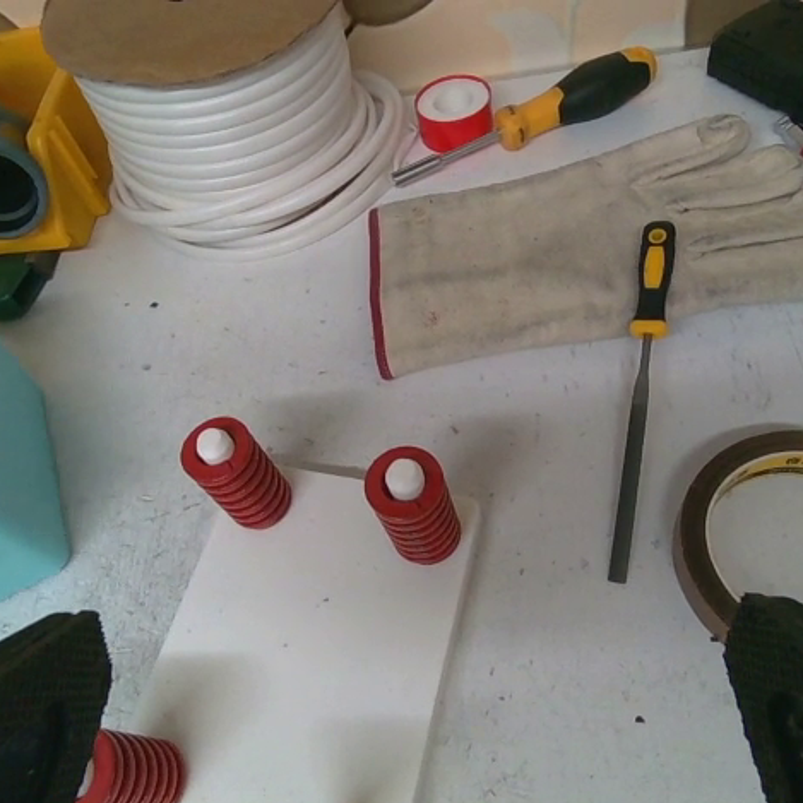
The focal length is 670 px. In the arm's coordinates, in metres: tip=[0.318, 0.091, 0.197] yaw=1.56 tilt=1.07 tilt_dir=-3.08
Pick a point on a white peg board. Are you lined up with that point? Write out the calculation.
White peg board: pixel (293, 685)
Spot straight below the gripper: (485, 773)
Error right in the image ≈ -0.073 m
Error up in the image ≈ 0.030 m
Image right, in the arm's axes = (cos(yaw), sin(yaw)) = (cos(1.56), sin(1.56)) = (0.011, 1.000)
Image up, in the arm's axes = (-sin(yaw), cos(yaw)) = (-1.000, 0.011)
Move = error right × image right + error up × image up = -0.073 × (0.011, 1.000) + 0.030 × (-1.000, 0.011) = (-0.031, -0.073) m
New position = tip + move = (0.318, 0.091) + (-0.031, -0.073) = (0.287, 0.018) m
Distance to move = √((-0.031)² + (-0.073)²) = 0.079 m
Lined up (within 0.02 m)? 0.079 ≥ 0.02, so no
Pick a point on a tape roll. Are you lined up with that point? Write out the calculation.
Tape roll: pixel (454, 107)
Spot straight below the gripper: (485, 773)
Error right in the image ≈ 0.009 m (measured in the arm's xy plane; from this camera angle, the point appears left of the landing spot)
Error up in the image ≈ 0.380 m
Image right, in the arm's axes = (cos(yaw), sin(yaw)) = (cos(1.56), sin(1.56)) = (0.011, 1.000)
Image up, in the arm's axes = (-sin(yaw), cos(yaw)) = (-1.000, 0.011)
Move = error right × image right + error up × image up = 0.009 × (0.011, 1.000) + 0.380 × (-1.000, 0.011) = (-0.380, 0.013) m
New position = tip + move = (0.318, 0.091) + (-0.380, 0.013) = (-0.062, 0.104) m
Distance to move = √((-0.380)² + 0.013²) = 0.380 m
Lined up (within 0.02 m)? 0.380 ≥ 0.02, so no
